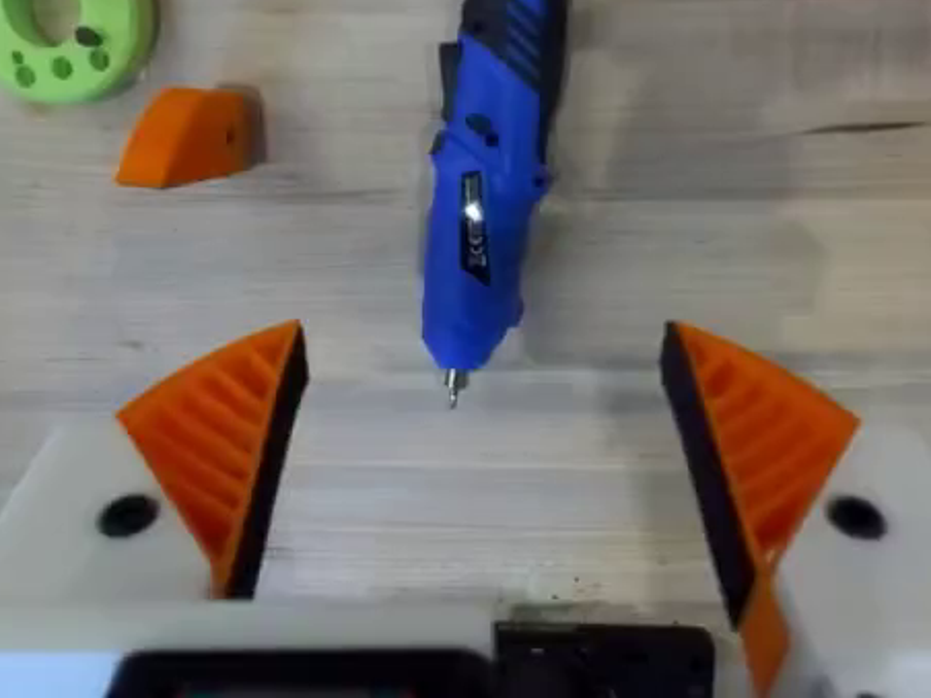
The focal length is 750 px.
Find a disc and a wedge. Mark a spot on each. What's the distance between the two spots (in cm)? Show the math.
Disc: pixel (58, 23), depth ≈ 36.5 cm
Wedge: pixel (190, 136), depth ≈ 31.0 cm
Difference in the image plane ≈ 10.9 cm
Depth difference = 36.5 − 31.0 = 5.5 cm
Total distance = √(difference in the image plane² + depth difference²) = √(10.9² + 5.5²) = 12.2 cm
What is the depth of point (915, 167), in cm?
35.9
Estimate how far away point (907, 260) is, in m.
0.370
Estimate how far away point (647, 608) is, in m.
0.433
